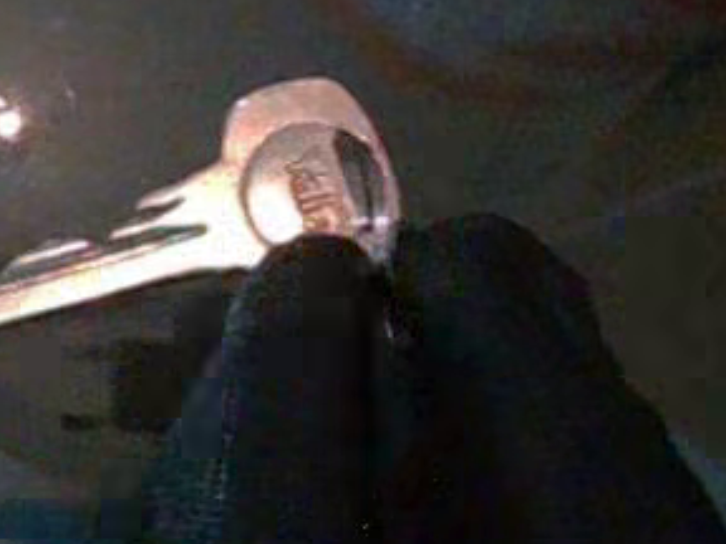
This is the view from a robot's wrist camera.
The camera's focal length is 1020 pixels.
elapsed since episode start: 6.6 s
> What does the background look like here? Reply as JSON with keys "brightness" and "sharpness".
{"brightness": "dark", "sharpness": "blurry"}
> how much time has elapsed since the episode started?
6.6 s
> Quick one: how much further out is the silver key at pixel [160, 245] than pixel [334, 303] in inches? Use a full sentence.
Taking pixel [334, 303] as the reference, the silver key at pixel [160, 245] is farther away by 1.0 in.
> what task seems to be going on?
The gripper seems to be picking up or holding a key.
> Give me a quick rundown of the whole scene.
A metal key with a rounded head and a notched blade is held at its head by two dark fingertips, with the blade pointing left. The background is dark and blurry, with a bright spot of light at the left edge.
